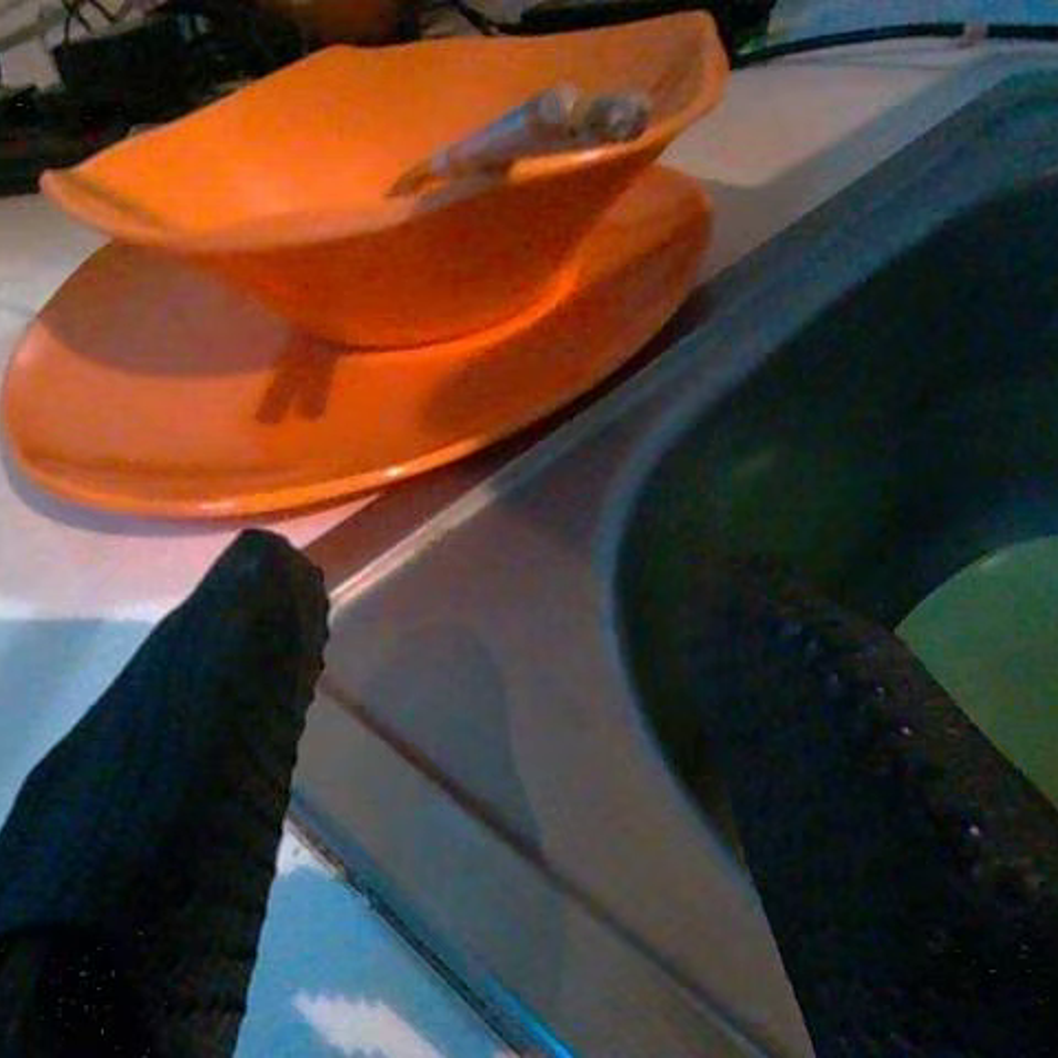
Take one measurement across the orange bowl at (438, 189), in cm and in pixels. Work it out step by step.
Physical size ≈ 14.0 cm
Edges: (88, 223), (641, 170)
Size in the image = √((641 − 88)² + (223 − 170)²) = 556 px
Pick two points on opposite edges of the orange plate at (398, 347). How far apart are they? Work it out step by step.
Physical size ≈ 20.1 cm
Edges: (1, 404), (673, 309)
Size in the image = √((673 − 1)² + (404 − 309)²) = 679 px
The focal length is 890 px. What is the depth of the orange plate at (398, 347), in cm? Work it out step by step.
Depth = focal length × physical size ÷ size in the image = 890 × 20.1 ÷ 679 = 26.3 cm
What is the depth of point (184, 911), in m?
0.064
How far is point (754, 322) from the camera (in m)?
0.259
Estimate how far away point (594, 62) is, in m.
0.292
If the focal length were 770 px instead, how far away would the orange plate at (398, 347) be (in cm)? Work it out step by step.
Depth = focal length × physical size ÷ size in the image = 770 × 20.1 ÷ 679 = 22.8 cm
